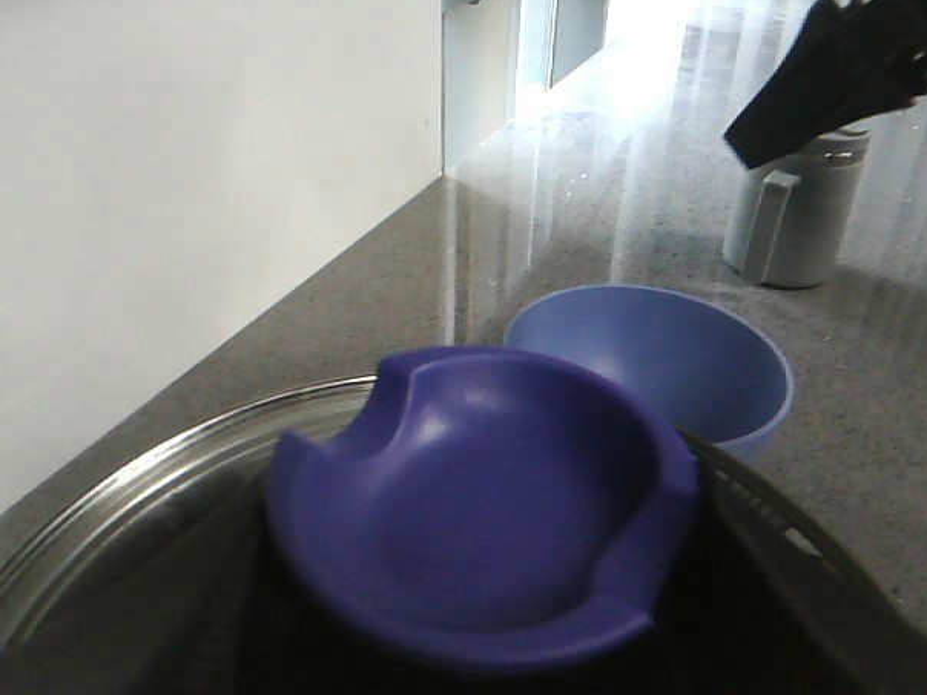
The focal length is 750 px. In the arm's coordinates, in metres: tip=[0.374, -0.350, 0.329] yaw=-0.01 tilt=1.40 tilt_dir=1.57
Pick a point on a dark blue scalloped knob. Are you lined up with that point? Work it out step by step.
Dark blue scalloped knob: at (484, 519)
Going straight down, the gripper lands at: (489, 511)
Error right in the image ≈ -0.001 m
Error up in the image ≈ -0.011 m
Image right, in the arm's axes = (cos(yaw), sin(yaw)) = (cos(-0.01), sin(-0.01)) = (1.000, -0.010)
Image up, in the arm's axes = (-sin(yaw), cos(yaw)) = (0.010, 1.000)
Move = error right · image right + error up · image up = -0.001 · (1.000, -0.010) + (-0.011) · (0.010, 1.000) = (-0.001, -0.011) m
New position = tip + move = (0.374, -0.350) + (-0.001, -0.011) = (0.373, -0.361) m
Distance to move = √((-0.001)² + (-0.011)²) = 0.011 m
Lined up (within 0.02 m)? 0.011 < 0.02, so yes
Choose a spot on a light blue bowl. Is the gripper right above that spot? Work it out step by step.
Light blue bowl: at (653, 365)
Going straight down, the gripper lands at: (489, 511)
Error right in the image ≈ 0.101 m
Error up in the image ≈ 0.293 m
Image right, in the arm's axes = (cos(yaw), sin(yaw)) = (cos(-0.01), sin(-0.01)) = (1.000, -0.010)
Image up, in the arm's axes = (-sin(yaw), cos(yaw)) = (0.010, 1.000)
Move = error right · image right + error up · image up = 0.101 · (1.000, -0.010) + 0.293 · (0.010, 1.000) = (0.104, 0.292) m
New position = tip + move = (0.374, -0.350) + (0.104, 0.292) = (0.478, -0.058) m
Distance to move = √(0.104² + 0.292²) = 0.310 m
Lined up (within 0.02 m)? 0.310 ≥ 0.02, so no
